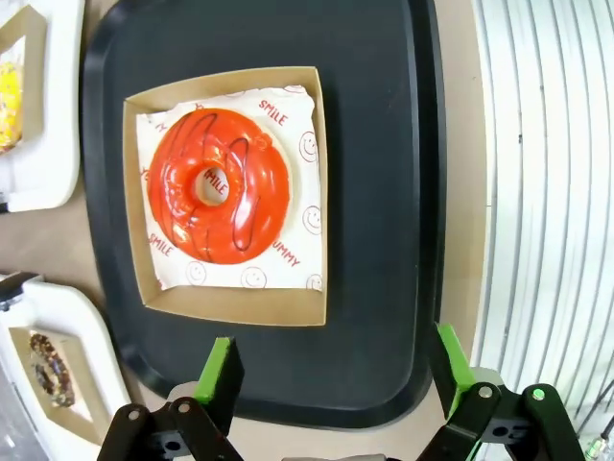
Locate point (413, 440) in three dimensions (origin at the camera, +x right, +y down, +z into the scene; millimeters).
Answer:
(86, 164, 237)

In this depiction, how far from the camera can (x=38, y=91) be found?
0.241 meters

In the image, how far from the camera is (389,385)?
0.233 m

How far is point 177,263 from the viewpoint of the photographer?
23.7 centimetres

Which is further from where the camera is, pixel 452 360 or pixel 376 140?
pixel 376 140

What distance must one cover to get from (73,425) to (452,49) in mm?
545

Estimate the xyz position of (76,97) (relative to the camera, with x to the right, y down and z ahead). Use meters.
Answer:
(-0.189, -0.113, 0.224)

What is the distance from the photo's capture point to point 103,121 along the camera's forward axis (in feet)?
0.794

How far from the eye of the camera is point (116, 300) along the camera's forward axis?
10.67 inches

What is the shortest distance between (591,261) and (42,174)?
2.438 feet

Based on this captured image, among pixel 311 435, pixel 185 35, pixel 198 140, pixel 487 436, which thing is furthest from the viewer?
pixel 311 435

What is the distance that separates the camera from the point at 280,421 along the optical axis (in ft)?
0.808

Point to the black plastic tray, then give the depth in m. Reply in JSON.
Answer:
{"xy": [384, 191], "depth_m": 0.208}

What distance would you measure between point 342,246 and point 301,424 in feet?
0.471

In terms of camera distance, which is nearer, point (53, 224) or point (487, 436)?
point (487, 436)

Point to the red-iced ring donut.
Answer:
(218, 183)

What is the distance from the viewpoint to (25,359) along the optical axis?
31.9 cm

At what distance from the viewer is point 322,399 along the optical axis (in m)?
0.248

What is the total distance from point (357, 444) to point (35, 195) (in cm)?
35.7
